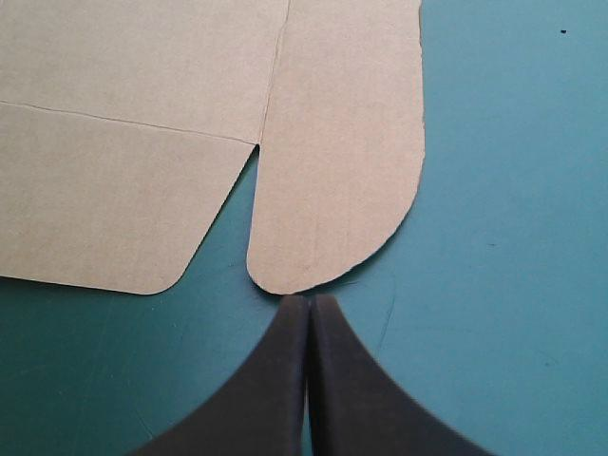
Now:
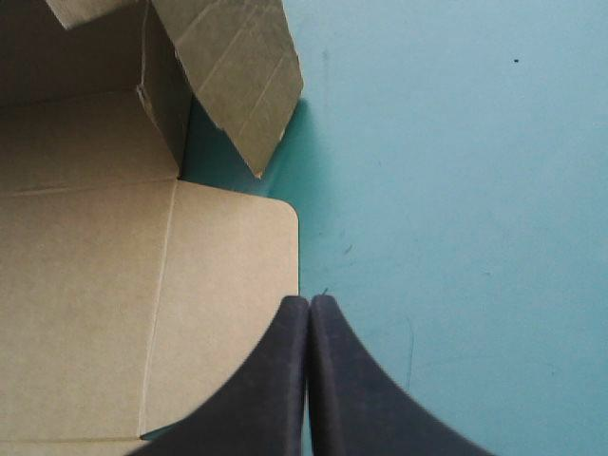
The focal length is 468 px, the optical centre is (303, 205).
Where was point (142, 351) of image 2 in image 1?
[73, 251]
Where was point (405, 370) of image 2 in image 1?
[379, 329]
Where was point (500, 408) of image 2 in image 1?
[480, 391]
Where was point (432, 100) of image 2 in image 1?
[464, 49]
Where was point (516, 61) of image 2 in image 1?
[561, 32]
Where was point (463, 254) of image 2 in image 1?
[468, 217]
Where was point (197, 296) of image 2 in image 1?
[152, 203]
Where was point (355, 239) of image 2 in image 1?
hidden
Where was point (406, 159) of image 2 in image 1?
[423, 104]
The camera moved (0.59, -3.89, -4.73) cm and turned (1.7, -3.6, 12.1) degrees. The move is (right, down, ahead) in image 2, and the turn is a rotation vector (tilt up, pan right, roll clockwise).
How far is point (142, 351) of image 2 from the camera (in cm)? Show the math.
Same point in image 1: (73, 251)
Lens distortion: small
Without the rotation = (73, 251) rotated by (-1.7, 3.6, -12.1) degrees = (123, 307)
Shift in y = 307 - 351 = -44 px
Pixels from centre = 307 - 205 = 102 px
Depth = (focal length * move down - pixels from centre * move ahead) / shift = (468 * (-3.89) - 102 * (-4.73)) / (-44) = (-1820.52 - (-482.46)) / (-44) = -1338.06 / (-44) = 30.4 cm
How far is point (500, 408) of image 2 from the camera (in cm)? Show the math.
Same point in image 1: (480, 391)
Lens distortion: small
Without the rotation = (480, 391) rotated by (-1.7, 3.6, -12.1) degrees = (555, 367)
Shift in x = 555 - 500 = 55 px
Pixels from centre = 555 - 303 = 252 px
Depth = (focal length * move right - pixels from centre * move ahead) / shift = (468 * 0.59 - 252 * (-4.73)) / 55 = (276.12 - (-1191.96)) / 55 = 1468.08 / 55 = 26.7 cm
